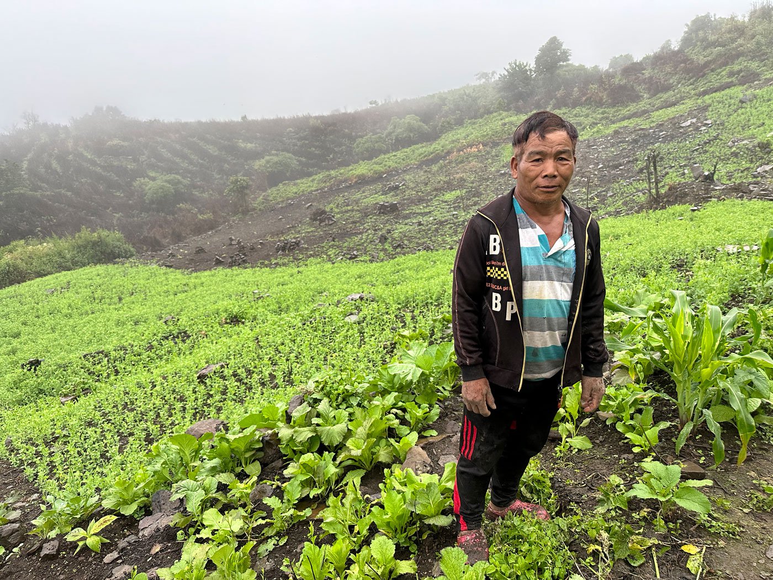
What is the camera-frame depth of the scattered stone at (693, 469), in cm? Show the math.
Opposite edges: (680, 472), (706, 472)
Physical span across the view: about 15.4 cm
Apparent span = 706 - 680 = 26 px
Focal length: about 390 px
Distance from the camera = focal length * physical span / apparent span = 390 * 15.4 / 26 = 231.0 cm
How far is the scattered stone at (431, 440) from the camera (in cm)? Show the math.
Opposite edges: (416, 443), (450, 433)
Physical span across the view: about 30.3 cm
Apparent span = sqrt((450 - 416)^2 + (443 - 433)^2) = 35 px
Distance from the camera = focal length * physical span / apparent span = 390 * 30.3 / 35 = 337.6 cm
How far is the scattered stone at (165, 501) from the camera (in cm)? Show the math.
Opposite edges: (151, 503), (181, 503)
Physical span across the view: about 24.9 cm
Apparent span = 181 - 151 = 30 px
Distance from the camera = focal length * physical span / apparent span = 390 * 24.9 / 30 = 323.7 cm
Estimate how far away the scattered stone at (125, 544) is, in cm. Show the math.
Opposite edges: (116, 548), (137, 537)
Physical span across the view: about 18.4 cm
Apparent span = sqrt((137 - 116)^2 + (548 - 537)^2) = 24 px
Distance from the camera = focal length * physical span / apparent span = 390 * 18.4 / 24 = 299.0 cm
